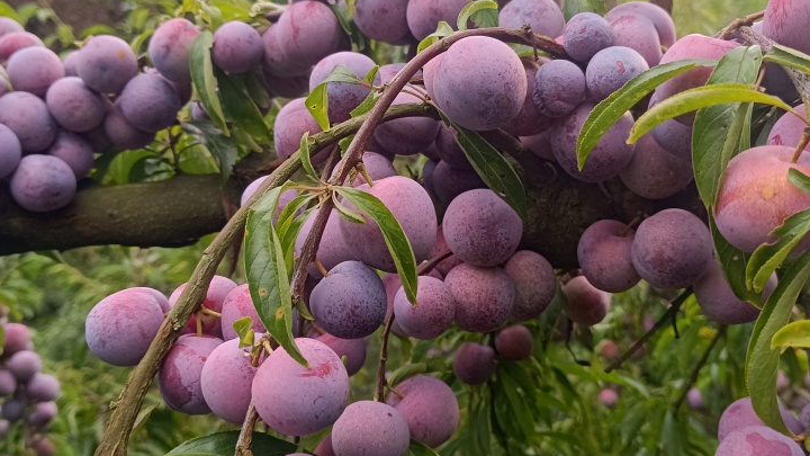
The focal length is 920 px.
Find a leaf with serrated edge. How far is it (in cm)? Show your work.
Location: (701, 101)
Endpoints: (635, 123), (777, 96)
Size in pixels = √((777 - 635)² + (123 - 96)²) = 145 px
Real size ≈ 5.3 cm
Depth = focal length × real size / size in pixels = 920 × 5.3 / 145 = 33.6 cm
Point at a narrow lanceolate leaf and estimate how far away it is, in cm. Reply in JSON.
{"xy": [768, 330], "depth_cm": 34.7}
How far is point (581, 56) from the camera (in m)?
0.50
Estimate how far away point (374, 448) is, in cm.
44.3
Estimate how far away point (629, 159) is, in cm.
48.5
